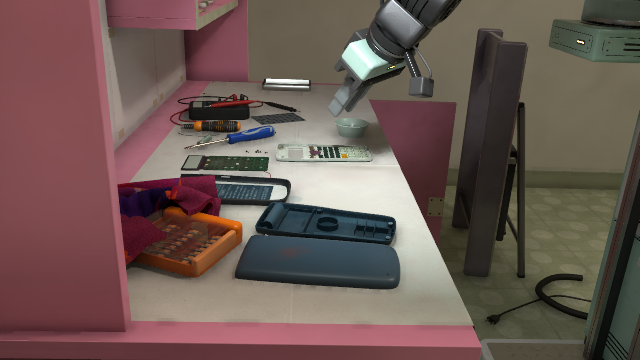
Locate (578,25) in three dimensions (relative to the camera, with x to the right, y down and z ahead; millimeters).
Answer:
(421, -252, 900)

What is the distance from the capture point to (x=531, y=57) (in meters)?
2.508

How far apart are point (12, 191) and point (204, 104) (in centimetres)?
70.4

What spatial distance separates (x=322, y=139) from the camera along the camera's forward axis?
3.243 ft

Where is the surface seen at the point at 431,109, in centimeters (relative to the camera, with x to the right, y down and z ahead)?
(29.3, -18.5, 145.1)

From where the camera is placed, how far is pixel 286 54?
8.124ft

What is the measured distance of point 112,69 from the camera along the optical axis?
2.871ft

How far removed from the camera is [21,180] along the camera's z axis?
40.9 cm

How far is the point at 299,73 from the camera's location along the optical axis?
8.230 ft

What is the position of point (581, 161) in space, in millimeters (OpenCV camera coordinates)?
(1278, -90, 2698)

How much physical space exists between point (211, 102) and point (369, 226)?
0.586 metres

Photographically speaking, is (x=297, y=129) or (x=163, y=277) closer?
(x=163, y=277)

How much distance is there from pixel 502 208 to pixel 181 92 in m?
1.142

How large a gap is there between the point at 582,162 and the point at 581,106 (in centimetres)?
28.5

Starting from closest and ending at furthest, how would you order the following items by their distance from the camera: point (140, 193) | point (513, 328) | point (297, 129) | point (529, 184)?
point (140, 193), point (297, 129), point (513, 328), point (529, 184)

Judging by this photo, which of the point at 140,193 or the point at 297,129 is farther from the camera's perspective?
the point at 297,129

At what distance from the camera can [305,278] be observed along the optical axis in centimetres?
53.7

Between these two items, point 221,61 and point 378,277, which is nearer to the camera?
point 378,277

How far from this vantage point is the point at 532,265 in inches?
79.10

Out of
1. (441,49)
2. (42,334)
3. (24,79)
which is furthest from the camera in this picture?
(441,49)

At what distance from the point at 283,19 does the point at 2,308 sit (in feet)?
7.000

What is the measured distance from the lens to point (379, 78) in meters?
0.771

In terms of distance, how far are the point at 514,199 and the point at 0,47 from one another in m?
2.491
